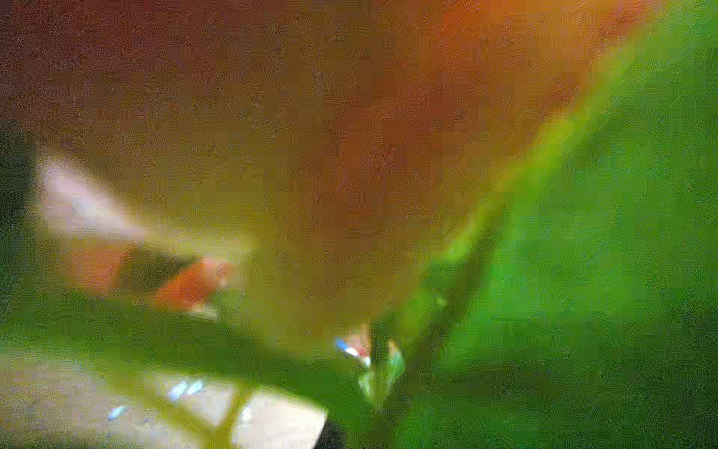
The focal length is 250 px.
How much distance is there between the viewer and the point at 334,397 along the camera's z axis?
2.96 inches

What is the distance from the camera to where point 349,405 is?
69 mm

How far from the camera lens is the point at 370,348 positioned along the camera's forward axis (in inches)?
3.52

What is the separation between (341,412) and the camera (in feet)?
0.216
